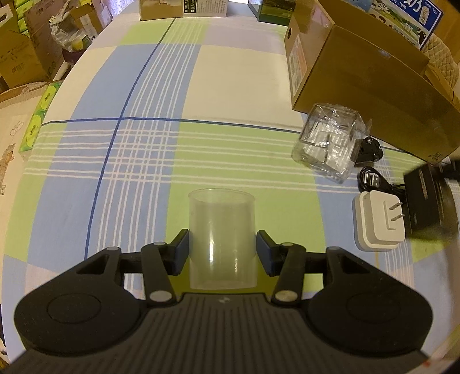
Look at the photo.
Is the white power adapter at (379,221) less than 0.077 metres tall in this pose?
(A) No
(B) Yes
(B) Yes
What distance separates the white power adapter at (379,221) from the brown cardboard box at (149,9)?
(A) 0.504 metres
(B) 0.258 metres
(A) 0.504 metres
